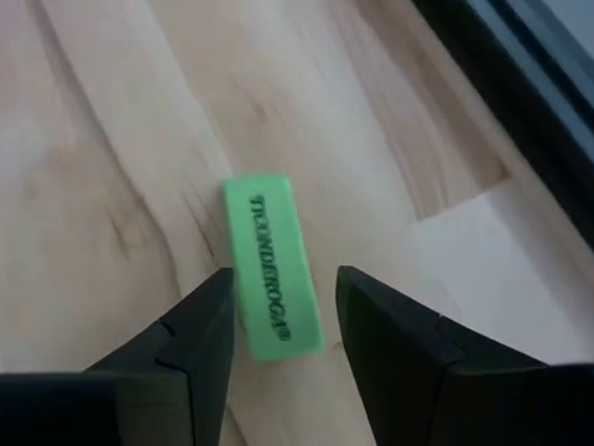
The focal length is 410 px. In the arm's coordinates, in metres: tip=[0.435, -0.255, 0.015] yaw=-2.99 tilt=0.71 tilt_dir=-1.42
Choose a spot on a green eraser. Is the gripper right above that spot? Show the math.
Green eraser: at (272, 285)
Spot straight below the gripper: (292, 293)
Error right in the image: about -0.006 m
Error up in the image: about 0.002 m
Image right, in the arm's axes = (cos(yaw), sin(yaw)) = (cos(-2.99), sin(-2.99)) = (-0.989, -0.151)
Image up, in the arm's axes = (-sin(yaw), cos(yaw)) = (0.151, -0.989)
Move = error right * image right + error up * image up = -0.006 * (-0.989, -0.151) + 0.002 * (0.151, -0.989) = (0.006, -0.001) m
Goal = tip + move = (0.435, -0.255) + (0.006, -0.001) = (0.441, -0.256) m
Distance to move = sqrt(0.006^2 + (-0.001)^2) = 0.006 m
Lined up (within 0.02 m)? 0.006 < 0.02, so yes
